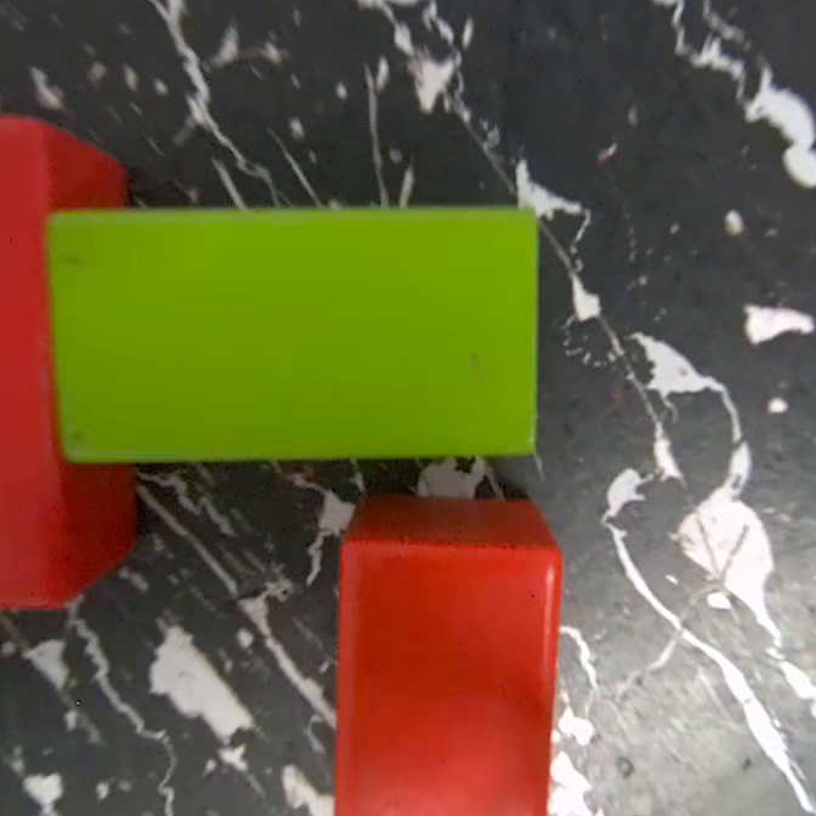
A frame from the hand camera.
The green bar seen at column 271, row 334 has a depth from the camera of 101 millimetres.
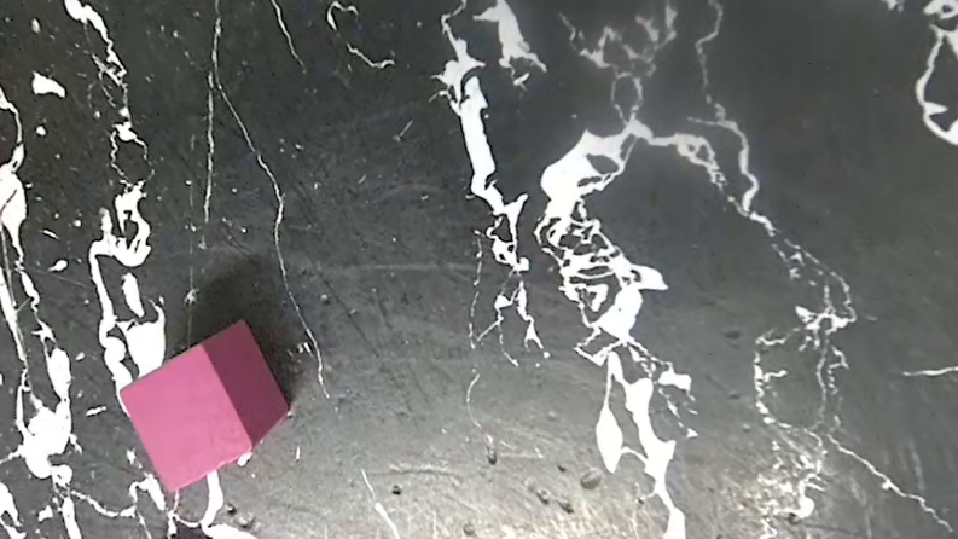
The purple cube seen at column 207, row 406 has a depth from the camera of 213 millimetres.
